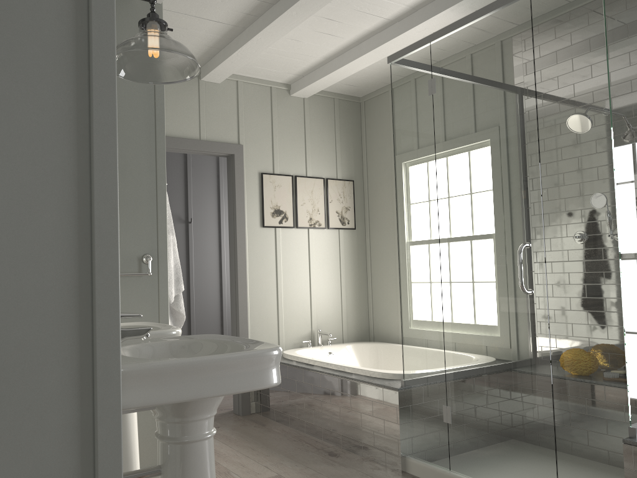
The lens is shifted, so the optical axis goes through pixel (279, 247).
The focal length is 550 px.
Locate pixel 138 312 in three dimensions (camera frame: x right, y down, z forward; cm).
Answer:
(-77, 35, 299)

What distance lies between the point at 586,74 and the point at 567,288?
0.87 m

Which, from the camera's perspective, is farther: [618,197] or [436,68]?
[436,68]

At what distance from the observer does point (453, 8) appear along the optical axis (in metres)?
3.32

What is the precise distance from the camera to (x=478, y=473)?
2657mm

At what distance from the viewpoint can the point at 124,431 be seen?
2.32 metres

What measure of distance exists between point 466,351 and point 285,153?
2.60 metres

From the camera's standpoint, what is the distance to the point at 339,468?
3.14 metres

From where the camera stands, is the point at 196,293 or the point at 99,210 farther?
the point at 196,293

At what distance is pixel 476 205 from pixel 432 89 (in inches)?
27.0

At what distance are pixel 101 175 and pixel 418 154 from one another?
7.13 ft

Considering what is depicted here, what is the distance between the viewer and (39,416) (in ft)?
3.60

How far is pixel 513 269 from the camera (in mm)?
2495

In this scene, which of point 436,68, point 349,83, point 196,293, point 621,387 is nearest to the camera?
point 621,387

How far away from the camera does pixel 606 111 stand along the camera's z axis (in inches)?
84.4

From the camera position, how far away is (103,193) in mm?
1179

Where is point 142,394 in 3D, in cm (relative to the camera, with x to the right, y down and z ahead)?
(-34, 37, 137)

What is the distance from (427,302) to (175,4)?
2.32m

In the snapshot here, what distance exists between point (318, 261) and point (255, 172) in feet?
3.19

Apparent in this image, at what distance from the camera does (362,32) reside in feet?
12.6

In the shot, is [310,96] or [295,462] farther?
[310,96]

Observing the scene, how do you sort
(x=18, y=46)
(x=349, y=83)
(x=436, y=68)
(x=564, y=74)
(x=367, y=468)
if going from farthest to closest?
1. (x=349, y=83)
2. (x=367, y=468)
3. (x=436, y=68)
4. (x=564, y=74)
5. (x=18, y=46)

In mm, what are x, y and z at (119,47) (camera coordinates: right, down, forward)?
(-377, -470, 1294)
